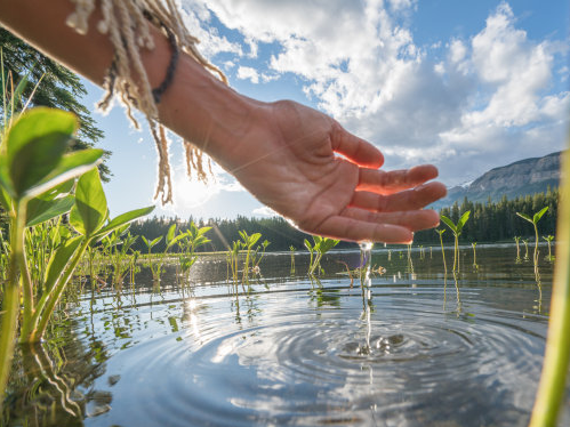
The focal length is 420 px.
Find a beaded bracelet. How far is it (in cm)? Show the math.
Location: (169, 67)
Endpoints: (158, 104), (173, 33)
Span in the image = sqrt((173 - 158)^2 + (104 - 33)^2) = 73 px
Physical span ≈ 5.9 cm
Depth = focal length * physical span / span in the image = 420 * 5.9 / 73 = 33.9 cm
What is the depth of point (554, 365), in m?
0.136
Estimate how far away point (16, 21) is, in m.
0.300
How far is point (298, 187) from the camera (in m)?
0.432
